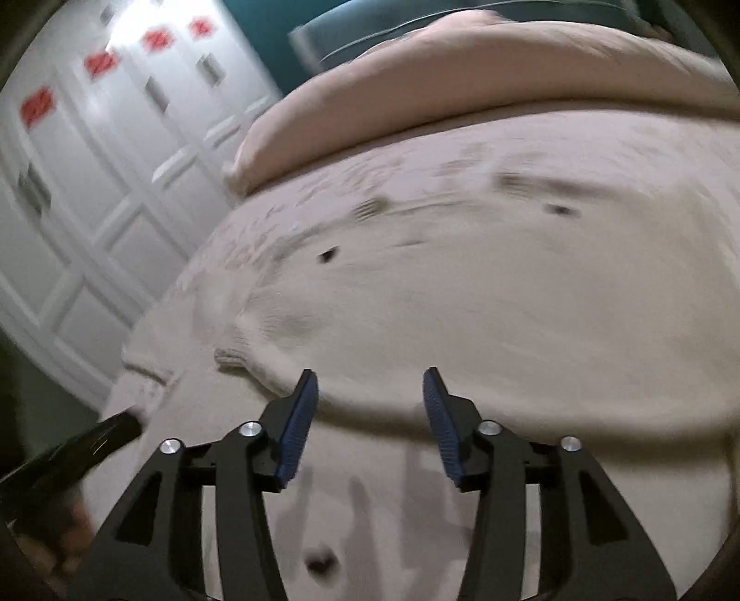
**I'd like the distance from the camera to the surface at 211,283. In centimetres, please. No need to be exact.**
Roughly 40 centimetres from the viewpoint.

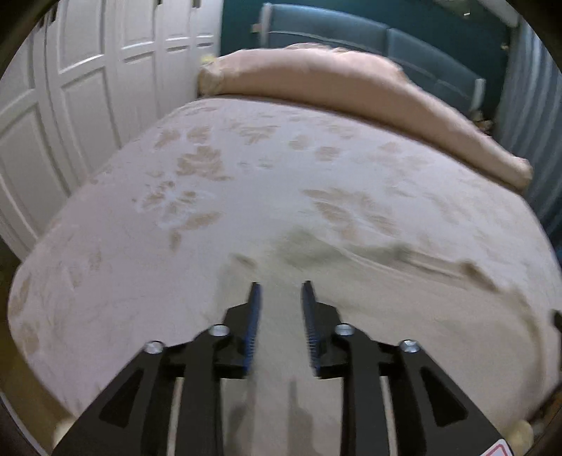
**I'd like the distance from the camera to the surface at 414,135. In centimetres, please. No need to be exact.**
Roughly 65 centimetres from the viewpoint.

